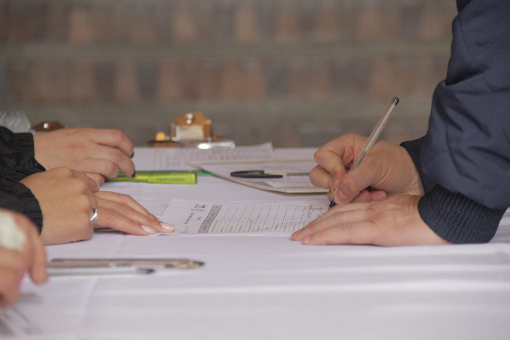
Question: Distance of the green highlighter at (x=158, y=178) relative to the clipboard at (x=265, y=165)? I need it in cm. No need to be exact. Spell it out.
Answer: nineteen centimetres

